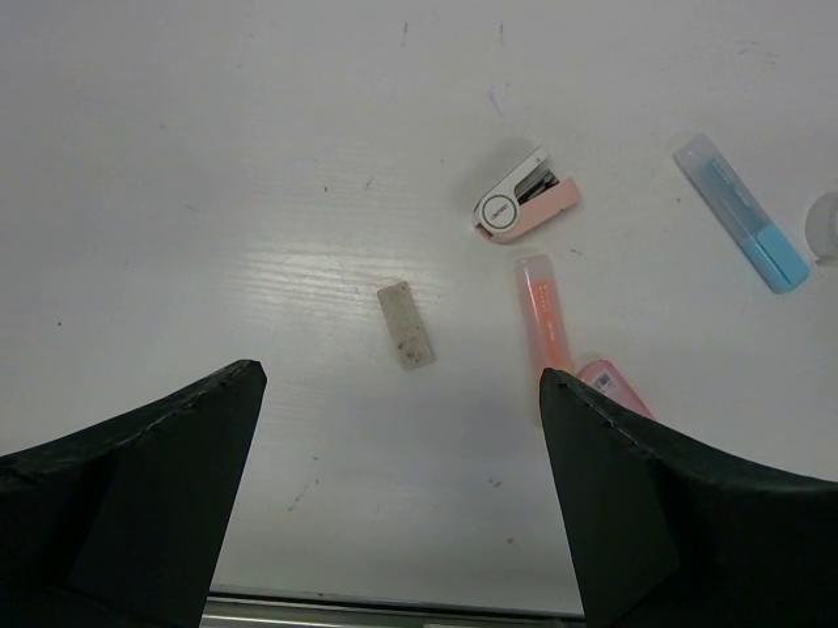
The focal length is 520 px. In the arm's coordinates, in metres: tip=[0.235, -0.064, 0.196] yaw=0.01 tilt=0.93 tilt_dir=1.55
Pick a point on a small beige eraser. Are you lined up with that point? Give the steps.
Small beige eraser: at (400, 310)
Where the gripper would land if lowered straight down: (398, 357)
Gap right in the picture ~ 0.000 m
Gap up in the picture ~ 0.030 m
Picture right, in the arm's axes = (cos(yaw), sin(yaw)) = (cos(0.01), sin(0.01)) = (1.000, 0.010)
Picture up, in the arm's axes = (-sin(yaw), cos(yaw)) = (-0.010, 1.000)
Move = gap right * picture right + gap up * picture up = 0.000 * (1.000, 0.010) + 0.030 * (-0.010, 1.000) = (0.000, 0.030) m
Goal = tip + move = (0.235, -0.064) + (0.000, 0.030) = (0.235, -0.034) m
Distance to move = sqrt(0.000**2 + 0.030**2) = 0.030 m
Lined up (within 0.02 m)? 0.030 >= 0.02, so no
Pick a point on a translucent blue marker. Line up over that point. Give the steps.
Translucent blue marker: at (764, 242)
Where the gripper would land if lowered straight down: (398, 357)
Gap right in the picture ~ 0.232 m
Gap up in the picture ~ 0.076 m
Picture right, in the arm's axes = (cos(yaw), sin(yaw)) = (cos(0.01), sin(0.01)) = (1.000, 0.010)
Picture up, in the arm's axes = (-sin(yaw), cos(yaw)) = (-0.010, 1.000)
Move = gap right * picture right + gap up * picture up = 0.232 * (1.000, 0.010) + 0.076 * (-0.010, 1.000) = (0.231, 0.078) m
Goal = tip + move = (0.235, -0.064) + (0.231, 0.078) = (0.466, 0.014) m
Distance to move = sqrt(0.231**2 + 0.078**2) = 0.244 m
Lined up to begin with (within 0.02 m)? 0.244 >= 0.02, so no
